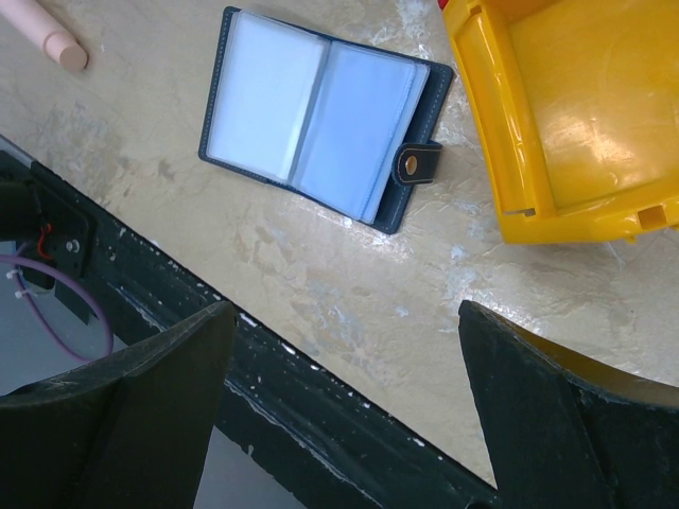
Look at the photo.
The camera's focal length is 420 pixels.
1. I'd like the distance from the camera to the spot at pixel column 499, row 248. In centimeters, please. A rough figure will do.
Roughly 24 centimeters.
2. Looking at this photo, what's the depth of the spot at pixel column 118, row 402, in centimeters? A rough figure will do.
I'd say 8 centimeters.
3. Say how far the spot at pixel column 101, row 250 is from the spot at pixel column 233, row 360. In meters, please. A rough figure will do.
Estimated: 0.19 meters.
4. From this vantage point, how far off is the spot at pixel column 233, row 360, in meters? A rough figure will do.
Depth: 0.35 meters.
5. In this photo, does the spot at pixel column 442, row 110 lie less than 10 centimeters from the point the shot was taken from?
Nope.
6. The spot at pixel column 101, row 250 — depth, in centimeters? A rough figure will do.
It's 42 centimeters away.
